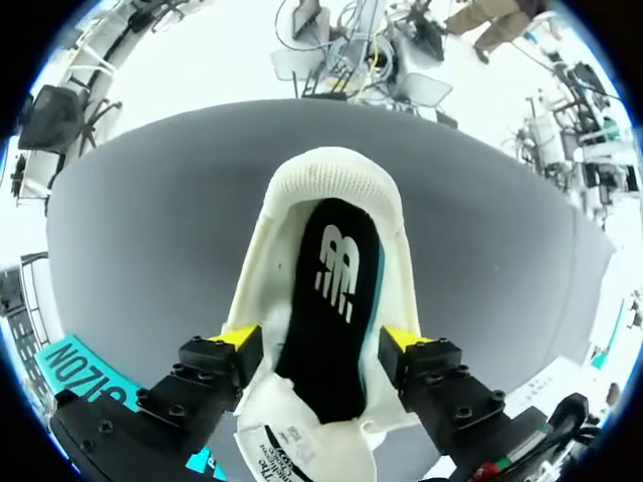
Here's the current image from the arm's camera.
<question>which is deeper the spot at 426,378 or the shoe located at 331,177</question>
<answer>the shoe located at 331,177</answer>
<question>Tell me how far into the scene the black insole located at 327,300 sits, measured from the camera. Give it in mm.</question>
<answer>~135 millimetres</answer>
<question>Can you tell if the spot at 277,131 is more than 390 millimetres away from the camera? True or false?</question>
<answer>false</answer>
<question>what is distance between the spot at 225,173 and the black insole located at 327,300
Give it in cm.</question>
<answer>~14.0 centimetres</answer>
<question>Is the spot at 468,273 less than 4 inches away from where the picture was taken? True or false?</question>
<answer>false</answer>
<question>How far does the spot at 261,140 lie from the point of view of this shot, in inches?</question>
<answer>~6.6 inches</answer>
